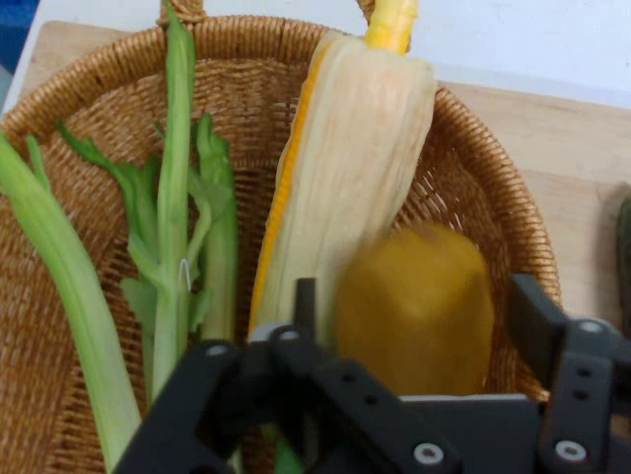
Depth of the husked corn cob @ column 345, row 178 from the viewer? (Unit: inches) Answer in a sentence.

It's 8.8 inches away.

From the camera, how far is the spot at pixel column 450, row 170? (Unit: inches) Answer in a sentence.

It's about 10.7 inches away.

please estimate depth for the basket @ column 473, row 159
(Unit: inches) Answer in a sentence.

The depth is 10.2 inches.

